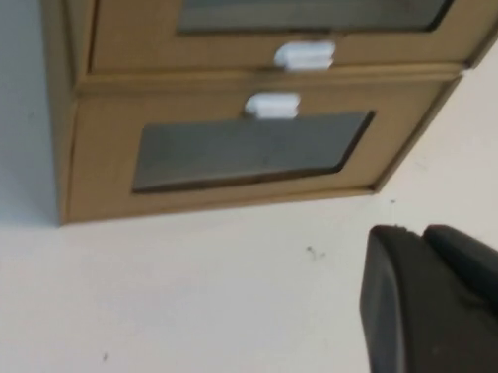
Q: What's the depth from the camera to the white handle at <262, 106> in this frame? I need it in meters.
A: approx. 0.407 m
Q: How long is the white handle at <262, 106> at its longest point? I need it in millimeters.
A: approx. 38 mm
